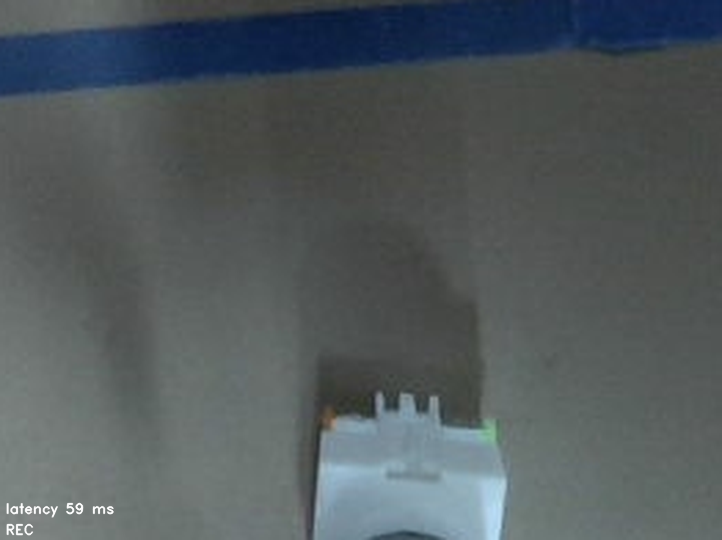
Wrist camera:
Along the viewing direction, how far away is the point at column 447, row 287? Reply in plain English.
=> Its depth is about 22.4 cm.
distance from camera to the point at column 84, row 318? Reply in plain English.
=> It's roughly 22.5 cm from the lens.
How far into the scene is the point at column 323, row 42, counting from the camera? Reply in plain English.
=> It's 21.2 cm away.
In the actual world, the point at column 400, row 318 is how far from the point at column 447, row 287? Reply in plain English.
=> Estimated: 1.0 cm.
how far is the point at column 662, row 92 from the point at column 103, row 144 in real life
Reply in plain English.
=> That's roughly 9.5 cm.
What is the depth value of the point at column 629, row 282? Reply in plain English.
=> About 22.4 cm from the camera.
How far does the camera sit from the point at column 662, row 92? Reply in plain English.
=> Roughly 21.5 cm.
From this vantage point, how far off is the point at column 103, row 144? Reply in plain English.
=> Looks like 21.7 cm.
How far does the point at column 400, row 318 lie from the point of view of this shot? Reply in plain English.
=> About 22.5 cm.
